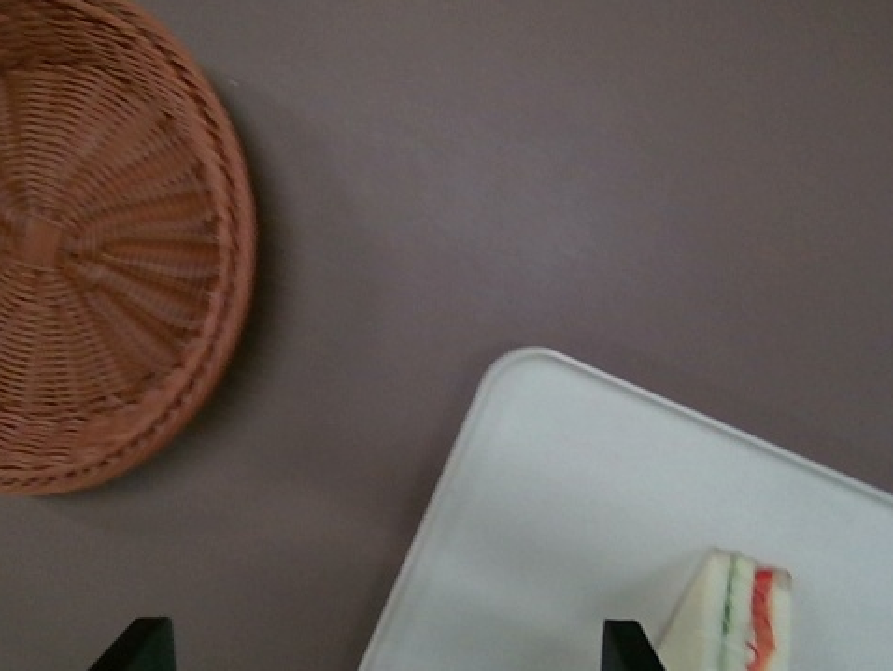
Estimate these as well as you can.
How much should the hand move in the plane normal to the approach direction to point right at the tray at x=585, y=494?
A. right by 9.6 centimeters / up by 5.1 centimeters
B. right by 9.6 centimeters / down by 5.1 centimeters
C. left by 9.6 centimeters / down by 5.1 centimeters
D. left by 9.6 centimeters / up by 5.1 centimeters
B.
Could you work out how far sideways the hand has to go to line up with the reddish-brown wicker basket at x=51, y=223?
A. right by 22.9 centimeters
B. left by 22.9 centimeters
B.
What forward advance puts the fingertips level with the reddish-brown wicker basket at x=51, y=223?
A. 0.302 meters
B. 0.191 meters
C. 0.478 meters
A.
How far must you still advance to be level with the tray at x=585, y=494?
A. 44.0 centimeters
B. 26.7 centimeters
B.
